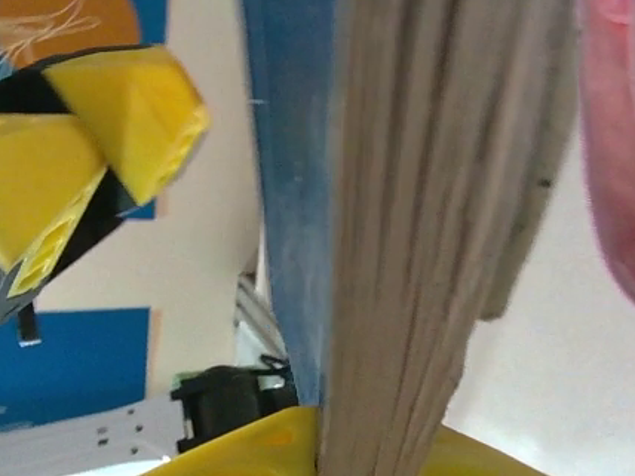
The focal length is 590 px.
range the book located at [416, 141] to the point at [187, 444] ... 48.7 cm
estimated depth of the book located at [416, 141] ... 5.3 cm
farther item, the point at [579, 257] vs the point at [193, 341] ... the point at [193, 341]
less depth (the point at [187, 444] vs the point at [620, 372]) ... the point at [620, 372]
the point at [91, 65] depth from viewpoint ... 19.7 cm
